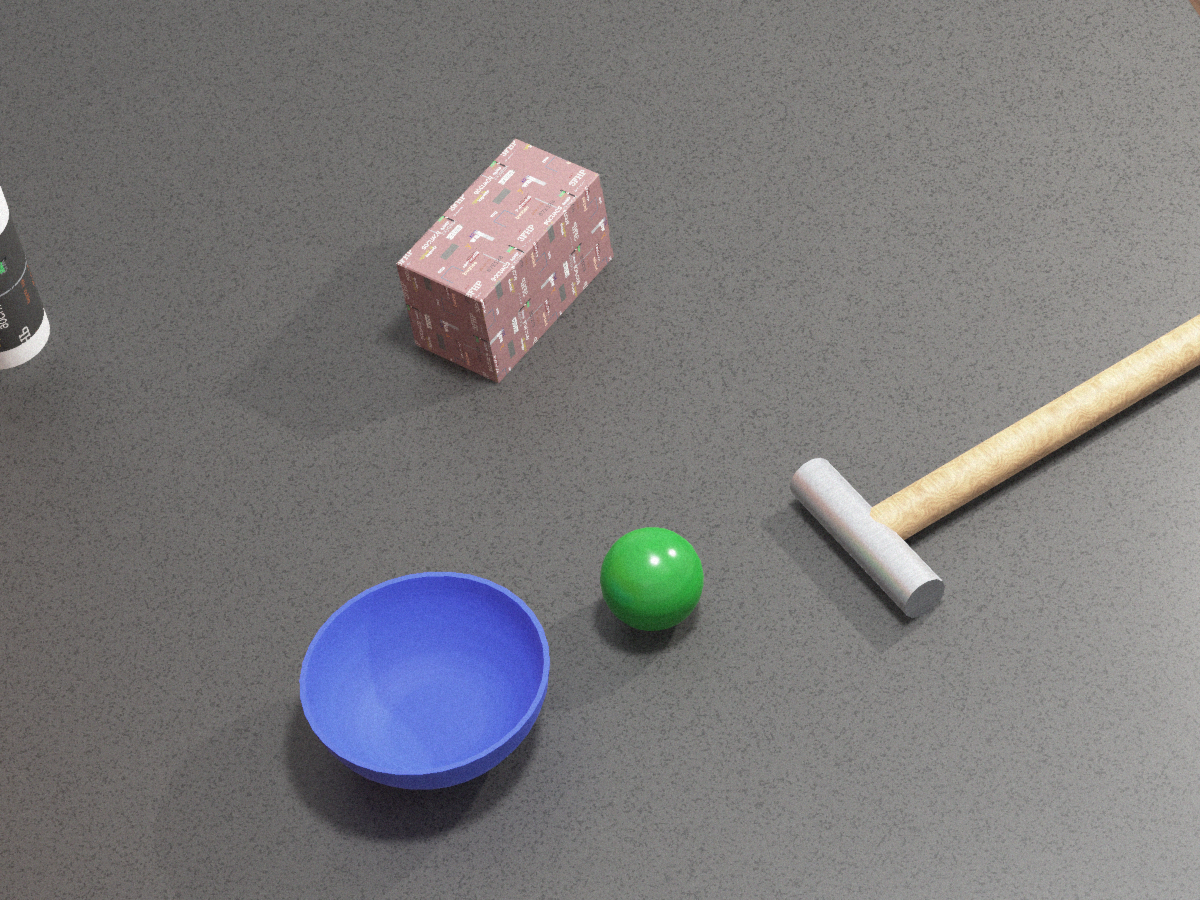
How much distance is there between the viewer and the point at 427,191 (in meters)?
2.192

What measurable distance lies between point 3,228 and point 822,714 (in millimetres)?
569

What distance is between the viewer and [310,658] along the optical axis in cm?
190.0

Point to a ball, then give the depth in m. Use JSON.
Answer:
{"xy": [651, 579], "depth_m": 1.906}

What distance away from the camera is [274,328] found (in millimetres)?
2132

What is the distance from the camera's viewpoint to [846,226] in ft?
6.984

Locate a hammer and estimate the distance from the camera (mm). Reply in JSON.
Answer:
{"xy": [978, 470], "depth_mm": 1963}

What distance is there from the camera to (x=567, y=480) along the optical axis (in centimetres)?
202.5

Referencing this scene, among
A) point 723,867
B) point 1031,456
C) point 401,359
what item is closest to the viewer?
point 723,867

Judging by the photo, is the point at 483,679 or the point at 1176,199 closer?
the point at 483,679

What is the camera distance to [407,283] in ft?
6.768

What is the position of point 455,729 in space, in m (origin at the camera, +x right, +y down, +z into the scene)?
(-0.078, 0.151, 1.915)

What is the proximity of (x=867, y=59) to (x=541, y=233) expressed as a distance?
11.30 inches

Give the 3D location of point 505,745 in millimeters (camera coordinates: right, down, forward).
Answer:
(-49, 155, 1850)

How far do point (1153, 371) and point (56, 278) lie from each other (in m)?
0.677

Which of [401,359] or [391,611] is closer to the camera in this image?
[391,611]

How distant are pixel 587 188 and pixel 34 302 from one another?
13.47 inches

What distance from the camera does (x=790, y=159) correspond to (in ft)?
7.124

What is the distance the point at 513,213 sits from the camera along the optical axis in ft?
6.787
